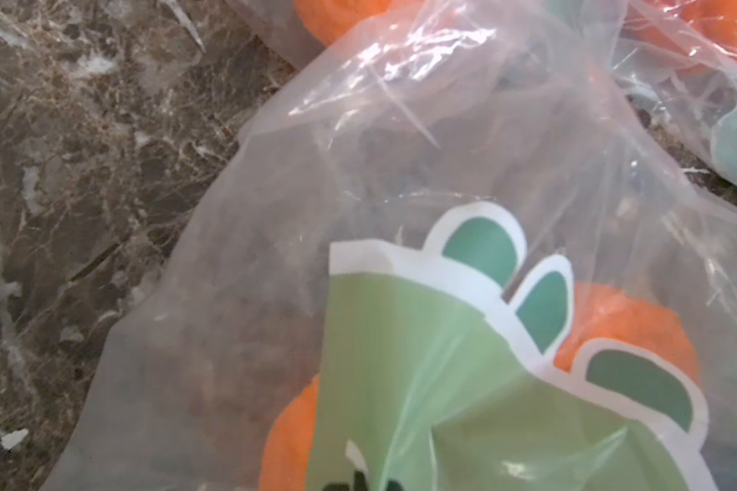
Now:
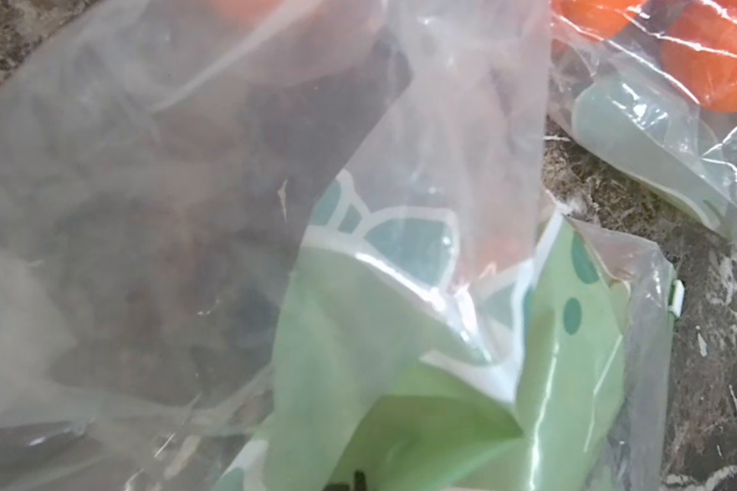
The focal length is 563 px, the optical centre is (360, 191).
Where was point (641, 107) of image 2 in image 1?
out of view
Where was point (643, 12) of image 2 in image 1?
out of view
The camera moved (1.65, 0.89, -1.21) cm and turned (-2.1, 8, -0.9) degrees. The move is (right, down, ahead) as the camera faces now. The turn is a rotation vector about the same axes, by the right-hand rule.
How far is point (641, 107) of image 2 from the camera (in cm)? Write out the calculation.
Match in image 1: out of view, so can't triangulate
Depth ≈ 25.7 cm
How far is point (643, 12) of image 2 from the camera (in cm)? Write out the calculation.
Match in image 1: out of view, so can't triangulate
Depth ≈ 27.5 cm
